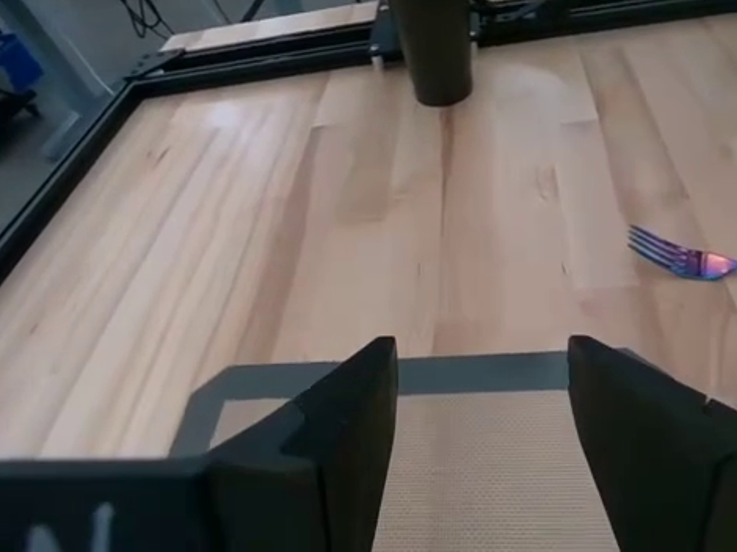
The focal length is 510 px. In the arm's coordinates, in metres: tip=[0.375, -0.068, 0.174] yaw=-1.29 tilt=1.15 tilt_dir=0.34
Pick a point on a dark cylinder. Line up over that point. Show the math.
Dark cylinder: pixel (430, 11)
Going straight down, the gripper lands: below the picture
Gap right in the picture ~ -0.026 m
Gap up in the picture ~ 0.412 m
Picture right, in the arm's axes = (cos(yaw), sin(yaw)) = (cos(-1.29), sin(-1.29)) = (0.277, -0.961)
Picture up, in the arm's axes = (-sin(yaw), cos(yaw)) = (0.961, 0.277)
Move = gap right * picture right + gap up * picture up = -0.026 * (0.277, -0.961) + 0.412 * (0.961, 0.277) = (0.389, 0.139) m
Goal = tip + move = (0.375, -0.068) + (0.389, 0.139) = (0.764, 0.071) m
Length of the move = sqrt(0.389**2 + 0.139**2) = 0.413 m
Lined up to begin with (within 0.02 m)? 0.413 >= 0.02, so no
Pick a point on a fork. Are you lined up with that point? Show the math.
Fork: pixel (698, 264)
Going straight down, the gripper lands: below the picture
Gap right in the picture ~ 0.137 m
Gap up in the picture ~ 0.176 m
Picture right, in the arm's axes = (cos(yaw), sin(yaw)) = (cos(-1.29), sin(-1.29)) = (0.277, -0.961)
Picture up, in the arm's axes = (-sin(yaw), cos(yaw)) = (0.961, 0.277)
Move = gap right * picture right + gap up * picture up = 0.137 * (0.277, -0.961) + 0.176 * (0.961, 0.277) = (0.207, -0.083) m
Goal = tip + move = (0.375, -0.068) + (0.207, -0.083) = (0.582, -0.151) m
Length of the move = sqrt(0.207**2 + (-0.083)**2) = 0.223 m
Lined up (within 0.02 m)? 0.223 >= 0.02, so no
